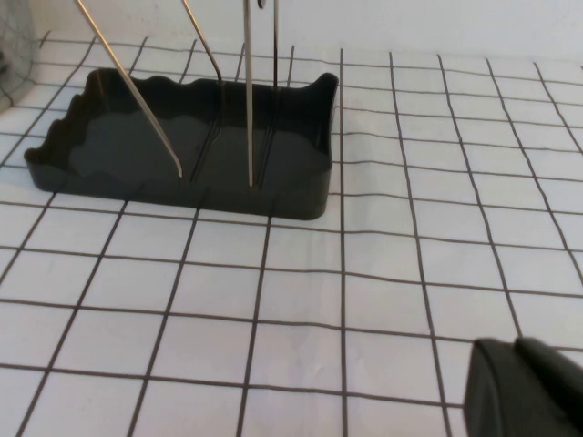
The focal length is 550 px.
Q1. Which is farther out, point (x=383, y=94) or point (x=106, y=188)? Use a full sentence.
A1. Comparing how far point (x=383, y=94) and point (x=106, y=188) are from the camera, the farther is point (x=383, y=94).

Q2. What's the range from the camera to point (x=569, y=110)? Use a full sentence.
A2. Point (x=569, y=110) sits 49.0 centimeters from the camera.

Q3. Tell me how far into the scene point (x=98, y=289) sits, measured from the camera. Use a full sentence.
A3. Relative to the camera, point (x=98, y=289) sits at a depth of 31.5 centimeters.

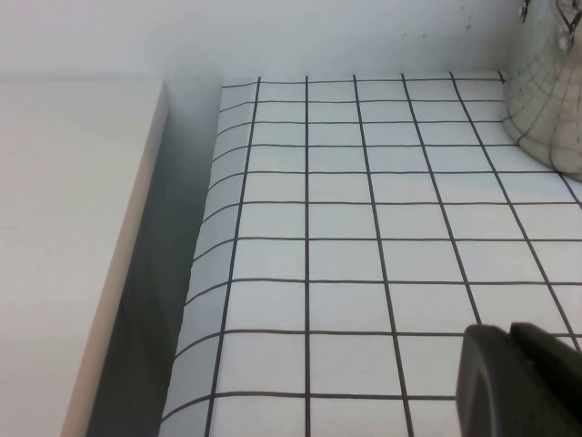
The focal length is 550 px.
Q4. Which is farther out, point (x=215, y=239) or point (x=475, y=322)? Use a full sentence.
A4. Comparing how far point (x=215, y=239) and point (x=475, y=322) are from the camera, the farther is point (x=215, y=239).

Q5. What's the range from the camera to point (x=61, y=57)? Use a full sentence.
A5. Point (x=61, y=57) sits 57.3 centimeters from the camera.

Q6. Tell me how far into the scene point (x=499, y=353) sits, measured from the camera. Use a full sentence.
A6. Relative to the camera, point (x=499, y=353) sits at a depth of 9.6 centimeters.

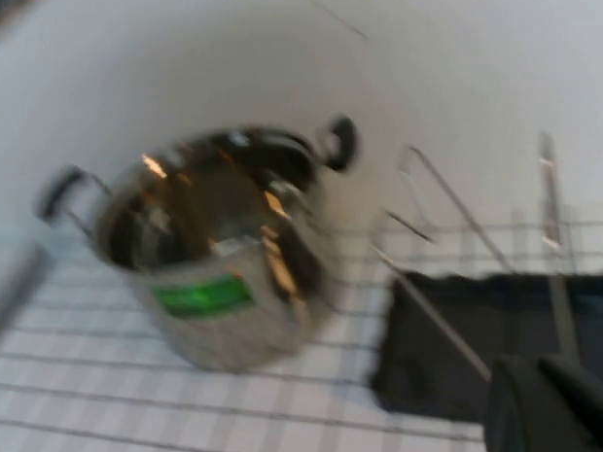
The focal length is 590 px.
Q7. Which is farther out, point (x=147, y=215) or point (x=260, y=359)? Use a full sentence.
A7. Comparing how far point (x=147, y=215) and point (x=260, y=359) are from the camera, the farther is point (x=147, y=215).

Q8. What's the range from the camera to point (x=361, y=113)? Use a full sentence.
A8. Point (x=361, y=113) sits 59.8 centimeters from the camera.

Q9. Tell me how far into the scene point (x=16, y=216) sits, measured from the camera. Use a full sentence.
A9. Relative to the camera, point (x=16, y=216) sits at a depth of 86.4 centimeters.

